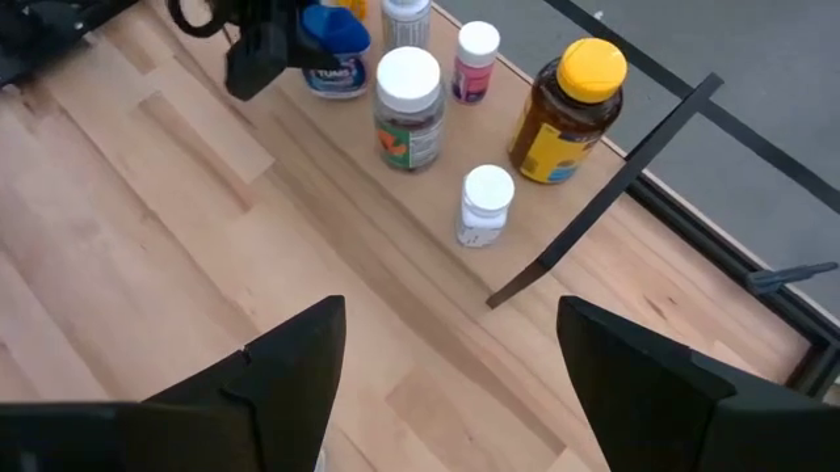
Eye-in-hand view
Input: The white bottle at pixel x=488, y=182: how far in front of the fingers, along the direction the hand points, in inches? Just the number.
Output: 9.2
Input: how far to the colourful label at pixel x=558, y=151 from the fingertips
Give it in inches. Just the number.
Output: 11.3
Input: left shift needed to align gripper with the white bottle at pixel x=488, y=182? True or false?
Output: false
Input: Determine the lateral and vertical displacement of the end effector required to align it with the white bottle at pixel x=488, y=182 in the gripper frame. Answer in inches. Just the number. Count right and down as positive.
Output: 1.8, 0.9
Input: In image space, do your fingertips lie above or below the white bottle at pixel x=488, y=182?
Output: below
